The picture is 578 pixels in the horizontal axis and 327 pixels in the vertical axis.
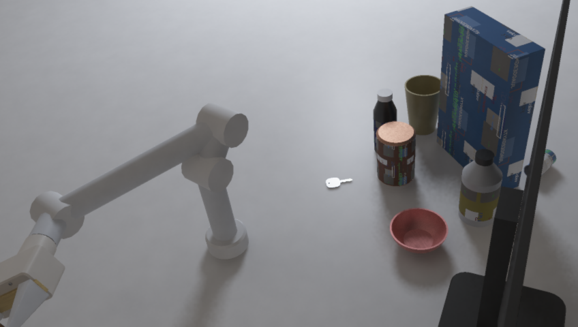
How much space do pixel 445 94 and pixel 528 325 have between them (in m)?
0.460

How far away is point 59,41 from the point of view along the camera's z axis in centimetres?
180.5

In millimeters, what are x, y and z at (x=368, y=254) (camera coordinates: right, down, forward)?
(139, 159, 970)

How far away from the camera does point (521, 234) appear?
0.408 m

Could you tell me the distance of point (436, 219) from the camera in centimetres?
97.9

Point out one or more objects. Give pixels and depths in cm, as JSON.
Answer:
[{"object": "bottle", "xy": [480, 190], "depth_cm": 93.2}, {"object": "can", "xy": [396, 153], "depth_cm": 103.4}, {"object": "bowl", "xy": [418, 229], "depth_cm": 99.4}, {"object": "key", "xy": [335, 182], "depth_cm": 111.7}]

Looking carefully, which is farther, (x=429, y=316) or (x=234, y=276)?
(x=234, y=276)

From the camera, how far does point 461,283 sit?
88.9 centimetres

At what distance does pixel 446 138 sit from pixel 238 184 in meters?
0.438

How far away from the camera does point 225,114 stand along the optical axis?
2.864 feet

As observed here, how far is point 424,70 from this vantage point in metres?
1.403

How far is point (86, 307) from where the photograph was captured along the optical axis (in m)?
0.956

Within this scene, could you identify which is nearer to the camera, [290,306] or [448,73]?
[290,306]

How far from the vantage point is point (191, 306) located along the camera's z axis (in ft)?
3.055

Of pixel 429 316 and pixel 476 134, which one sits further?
pixel 476 134

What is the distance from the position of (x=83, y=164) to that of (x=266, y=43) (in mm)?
638

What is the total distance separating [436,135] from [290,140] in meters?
0.320

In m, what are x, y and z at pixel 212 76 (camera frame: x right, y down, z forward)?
(-0.209, -0.236, 1.509)
